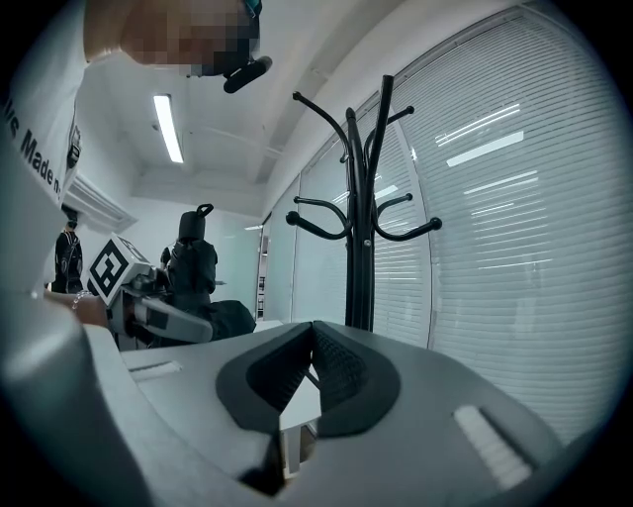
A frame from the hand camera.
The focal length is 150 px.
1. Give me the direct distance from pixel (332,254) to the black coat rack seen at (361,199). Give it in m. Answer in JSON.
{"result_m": 0.87}
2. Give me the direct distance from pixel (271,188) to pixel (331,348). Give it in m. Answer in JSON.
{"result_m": 3.70}
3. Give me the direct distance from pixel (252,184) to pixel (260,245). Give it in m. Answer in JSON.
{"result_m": 1.74}
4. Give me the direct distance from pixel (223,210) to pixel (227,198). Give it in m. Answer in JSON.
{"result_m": 0.35}
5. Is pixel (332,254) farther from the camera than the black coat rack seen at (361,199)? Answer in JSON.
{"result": true}
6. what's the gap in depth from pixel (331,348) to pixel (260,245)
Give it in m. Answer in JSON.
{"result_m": 3.52}
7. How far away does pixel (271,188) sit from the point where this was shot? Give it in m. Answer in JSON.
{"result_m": 3.29}
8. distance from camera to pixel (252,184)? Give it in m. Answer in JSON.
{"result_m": 3.77}
